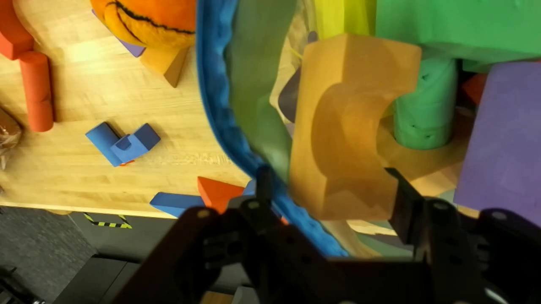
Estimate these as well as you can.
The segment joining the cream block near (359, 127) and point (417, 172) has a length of 3.5 inches.
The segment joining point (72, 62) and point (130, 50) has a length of 6.5 inches.
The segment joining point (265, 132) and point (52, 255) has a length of 158.3 inches.
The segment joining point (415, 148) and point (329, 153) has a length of 4.4 inches.
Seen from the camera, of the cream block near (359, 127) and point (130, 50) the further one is point (130, 50).
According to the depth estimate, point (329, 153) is 5.6 inches from the camera.
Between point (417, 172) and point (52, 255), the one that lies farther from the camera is point (52, 255).
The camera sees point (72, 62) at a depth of 19.5 inches.
